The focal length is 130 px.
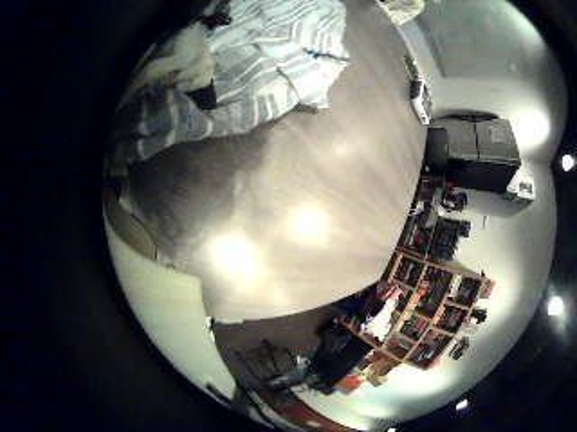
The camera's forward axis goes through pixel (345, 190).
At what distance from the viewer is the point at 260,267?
15.4 centimetres

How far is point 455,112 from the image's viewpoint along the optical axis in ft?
4.637

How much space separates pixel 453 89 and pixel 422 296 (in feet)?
9.031

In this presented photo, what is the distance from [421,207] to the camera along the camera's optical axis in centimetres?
181.2

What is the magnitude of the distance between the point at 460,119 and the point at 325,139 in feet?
7.486

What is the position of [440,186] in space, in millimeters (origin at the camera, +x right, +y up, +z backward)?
(1534, 65, -1921)

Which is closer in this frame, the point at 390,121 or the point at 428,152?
the point at 390,121

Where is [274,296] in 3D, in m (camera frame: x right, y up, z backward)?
(-0.118, -0.175, -0.170)

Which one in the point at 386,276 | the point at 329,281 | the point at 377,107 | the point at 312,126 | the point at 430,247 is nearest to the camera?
the point at 312,126

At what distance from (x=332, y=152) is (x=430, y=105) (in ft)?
1.951

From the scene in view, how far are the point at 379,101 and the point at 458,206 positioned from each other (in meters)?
1.929

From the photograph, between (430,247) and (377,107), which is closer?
(377,107)

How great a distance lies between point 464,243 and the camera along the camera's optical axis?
146.2 cm

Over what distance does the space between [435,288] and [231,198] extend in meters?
2.183

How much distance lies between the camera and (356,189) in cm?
27.6

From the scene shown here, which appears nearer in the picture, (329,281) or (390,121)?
(329,281)

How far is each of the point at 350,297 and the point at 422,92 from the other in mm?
2166

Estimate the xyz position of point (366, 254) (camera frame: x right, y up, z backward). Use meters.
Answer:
(0.056, -0.175, -0.344)

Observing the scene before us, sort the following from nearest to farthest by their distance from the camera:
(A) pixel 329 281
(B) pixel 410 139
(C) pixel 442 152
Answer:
(A) pixel 329 281, (B) pixel 410 139, (C) pixel 442 152

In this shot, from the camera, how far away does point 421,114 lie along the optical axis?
476 mm

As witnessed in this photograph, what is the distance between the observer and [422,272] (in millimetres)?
1406

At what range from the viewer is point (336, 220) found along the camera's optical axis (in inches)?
9.73

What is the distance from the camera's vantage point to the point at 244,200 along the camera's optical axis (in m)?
0.137
